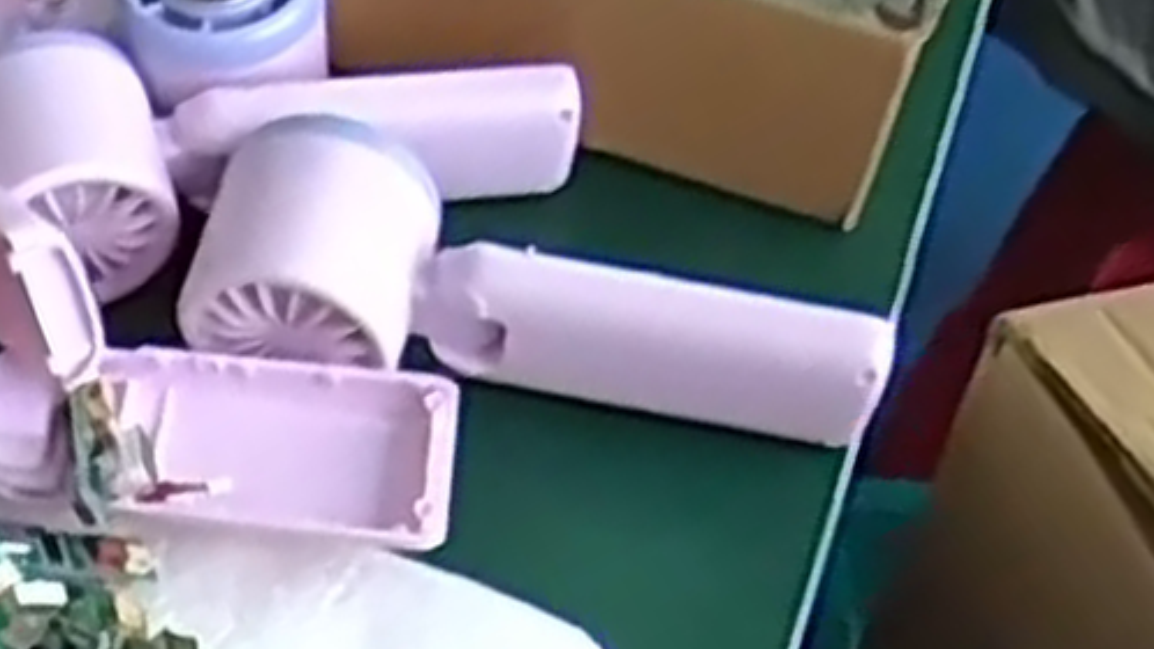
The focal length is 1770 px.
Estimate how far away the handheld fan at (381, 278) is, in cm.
43.8
